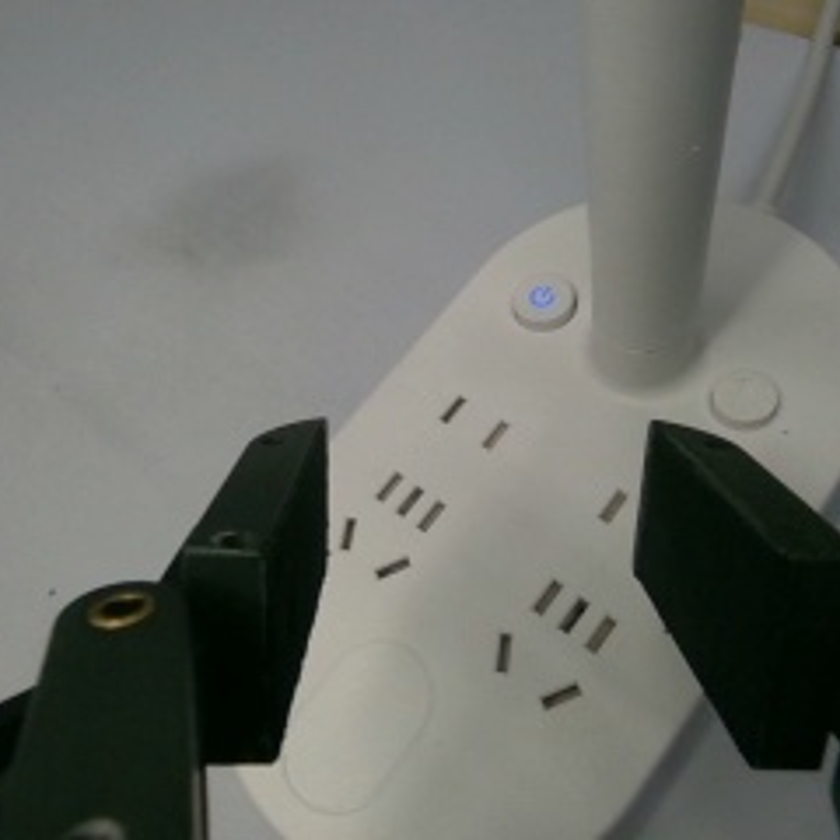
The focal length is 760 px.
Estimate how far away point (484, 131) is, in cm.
26.4
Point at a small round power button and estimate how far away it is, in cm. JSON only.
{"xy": [547, 302], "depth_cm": 18.6}
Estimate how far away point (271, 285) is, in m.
0.26
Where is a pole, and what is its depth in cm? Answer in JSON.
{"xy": [652, 173], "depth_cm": 11.8}
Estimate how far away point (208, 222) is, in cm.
27.8
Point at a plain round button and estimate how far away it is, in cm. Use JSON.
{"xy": [747, 400], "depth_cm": 16.3}
